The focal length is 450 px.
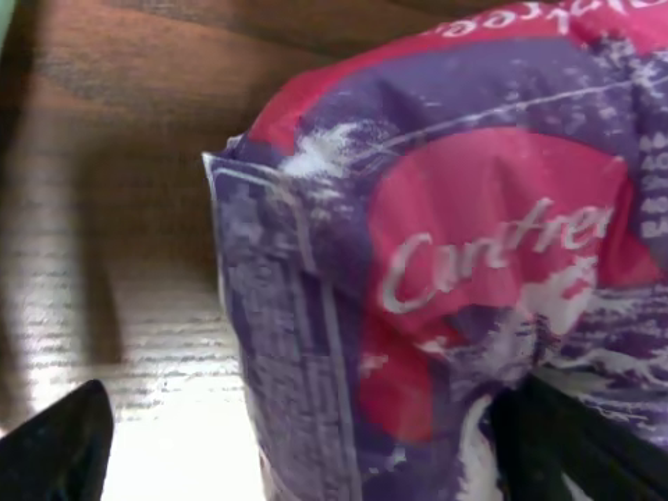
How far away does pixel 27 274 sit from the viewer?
0.311 ft

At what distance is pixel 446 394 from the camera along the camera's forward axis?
70 mm

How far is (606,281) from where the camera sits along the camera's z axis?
0.225 feet

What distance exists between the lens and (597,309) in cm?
7.1

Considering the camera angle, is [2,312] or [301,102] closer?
[301,102]

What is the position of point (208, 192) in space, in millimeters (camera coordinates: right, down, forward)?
(-29, -13, 101)

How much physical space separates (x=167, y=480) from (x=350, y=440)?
0.222 feet

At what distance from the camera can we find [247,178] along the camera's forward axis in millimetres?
64

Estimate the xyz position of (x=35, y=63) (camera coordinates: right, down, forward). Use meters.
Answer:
(-0.063, -0.039, 0.088)

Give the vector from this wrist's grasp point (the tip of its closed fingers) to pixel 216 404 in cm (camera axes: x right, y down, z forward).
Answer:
(-2.0, 0.4, 1.7)

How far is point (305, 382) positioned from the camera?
70 millimetres

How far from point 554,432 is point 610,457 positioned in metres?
0.01

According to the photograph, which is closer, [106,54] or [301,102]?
[301,102]

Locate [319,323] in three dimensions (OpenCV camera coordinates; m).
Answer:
(-0.002, 0.011, 0.066)

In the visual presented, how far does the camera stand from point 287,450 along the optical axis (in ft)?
0.25

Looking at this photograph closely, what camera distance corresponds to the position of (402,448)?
0.07m

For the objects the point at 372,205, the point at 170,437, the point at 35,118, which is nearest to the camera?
the point at 372,205

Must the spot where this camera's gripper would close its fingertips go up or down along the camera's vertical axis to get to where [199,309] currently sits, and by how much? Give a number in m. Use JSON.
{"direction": "up", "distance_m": 0.020}

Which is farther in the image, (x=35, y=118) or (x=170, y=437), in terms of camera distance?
(x=170, y=437)

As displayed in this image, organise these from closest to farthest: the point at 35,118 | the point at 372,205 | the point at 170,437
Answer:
the point at 372,205 < the point at 35,118 < the point at 170,437

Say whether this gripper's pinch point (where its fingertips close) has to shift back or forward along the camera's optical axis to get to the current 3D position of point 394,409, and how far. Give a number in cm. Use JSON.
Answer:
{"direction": "back", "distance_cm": 2.5}

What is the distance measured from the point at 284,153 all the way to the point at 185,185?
46mm

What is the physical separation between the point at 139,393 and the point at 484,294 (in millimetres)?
85

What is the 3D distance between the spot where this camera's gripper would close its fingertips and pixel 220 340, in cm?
2.6

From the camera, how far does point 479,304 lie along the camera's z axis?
6.6 centimetres

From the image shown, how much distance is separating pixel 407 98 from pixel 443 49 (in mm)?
10
